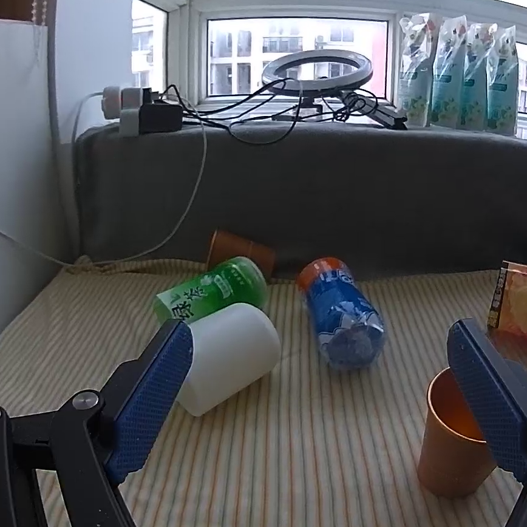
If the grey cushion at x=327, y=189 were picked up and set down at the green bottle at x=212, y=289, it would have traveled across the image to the left.
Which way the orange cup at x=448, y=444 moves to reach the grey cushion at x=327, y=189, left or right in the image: left.
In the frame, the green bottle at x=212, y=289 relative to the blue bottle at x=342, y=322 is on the left.
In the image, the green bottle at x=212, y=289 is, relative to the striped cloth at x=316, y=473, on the left.
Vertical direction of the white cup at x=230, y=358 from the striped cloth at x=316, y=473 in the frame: up
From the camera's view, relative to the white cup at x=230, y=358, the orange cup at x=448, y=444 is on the right.
